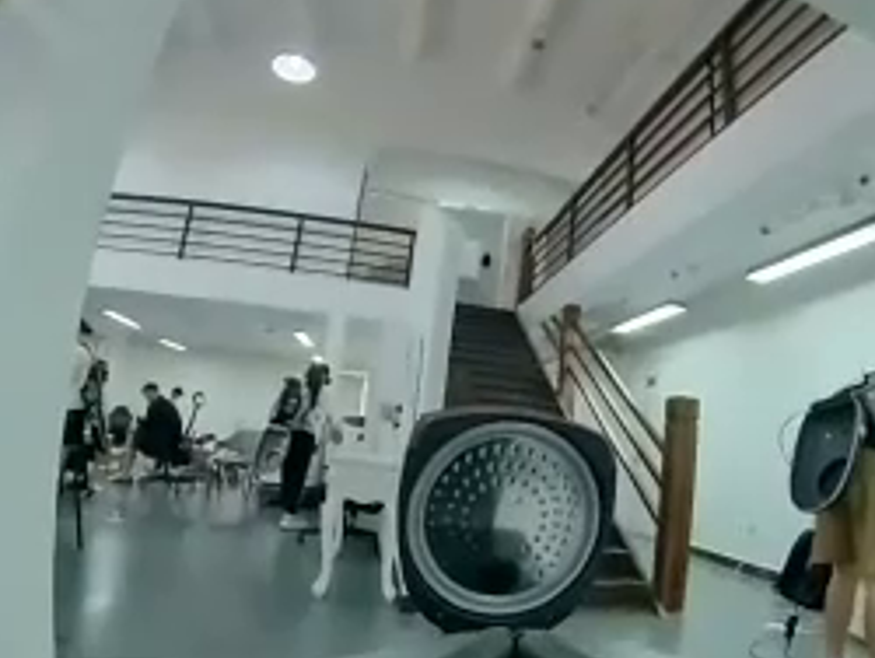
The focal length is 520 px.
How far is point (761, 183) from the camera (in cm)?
261.6
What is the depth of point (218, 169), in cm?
561.2
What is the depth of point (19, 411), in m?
0.649
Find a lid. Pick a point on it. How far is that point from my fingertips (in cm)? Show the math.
Where the fingertips would meet: pixel (537, 622), depth ~ 11.0 cm
Lid: pixel (505, 516), depth ~ 61.0 cm
Forward = object depth - fingertip depth = 61.0 - 11.0 = 50.0 cm
Right of the fingertips ~ -0.3 cm
Down from the fingertips ~ 10.8 cm
Straight-line distance = sqrt(forward**2 + right**2 + down**2) = sqrt(50.0**2 + (-0.3)**2 + 10.8**2) = 51.2 cm
